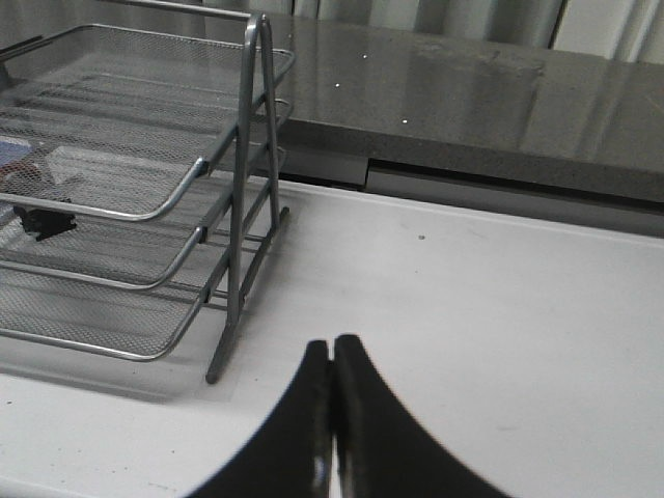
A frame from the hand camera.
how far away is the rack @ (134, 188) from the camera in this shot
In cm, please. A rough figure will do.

I'd say 36 cm.

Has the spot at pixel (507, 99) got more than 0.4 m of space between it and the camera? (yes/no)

Yes.

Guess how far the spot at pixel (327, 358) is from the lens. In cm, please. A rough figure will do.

10 cm from the camera.

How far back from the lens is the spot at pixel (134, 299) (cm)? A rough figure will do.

Maybe 49 cm.

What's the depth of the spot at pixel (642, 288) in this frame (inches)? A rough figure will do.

I'd say 23 in.

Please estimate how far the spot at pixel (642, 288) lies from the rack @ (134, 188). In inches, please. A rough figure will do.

Best guess: 22 in.

